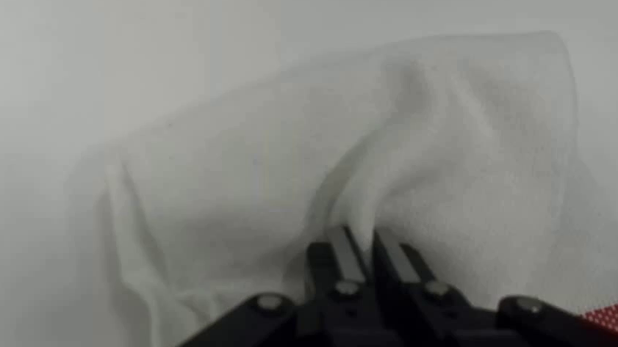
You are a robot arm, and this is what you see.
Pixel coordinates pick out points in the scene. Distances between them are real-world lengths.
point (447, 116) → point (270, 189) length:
6.0cm
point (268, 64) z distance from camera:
19.7cm
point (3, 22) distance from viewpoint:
19.5cm
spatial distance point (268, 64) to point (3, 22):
10.0cm
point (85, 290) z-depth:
17.4cm
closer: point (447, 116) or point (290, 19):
point (447, 116)
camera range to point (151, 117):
19.0cm
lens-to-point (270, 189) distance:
17.8cm
